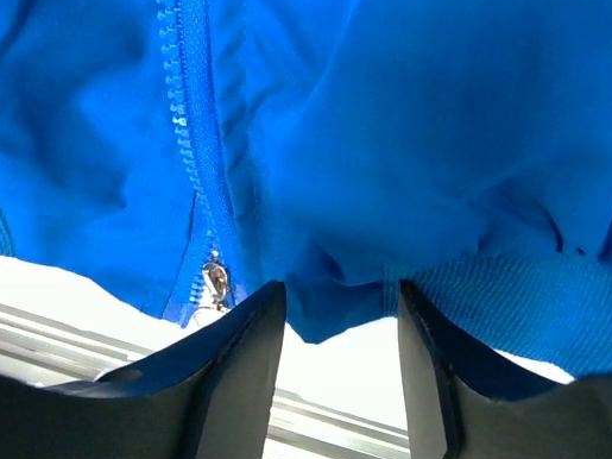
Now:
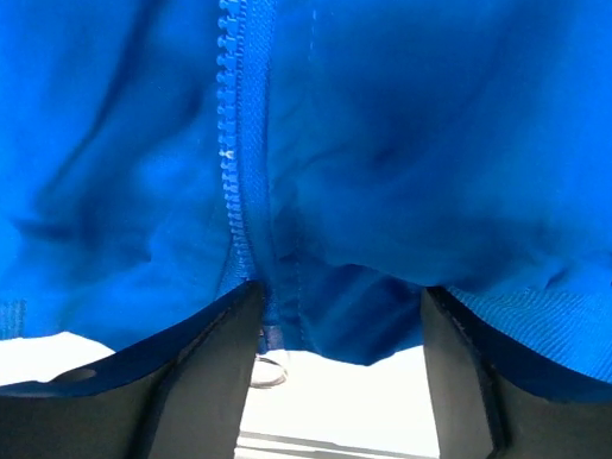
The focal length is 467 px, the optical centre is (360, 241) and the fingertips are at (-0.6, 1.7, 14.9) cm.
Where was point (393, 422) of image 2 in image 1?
[362, 384]
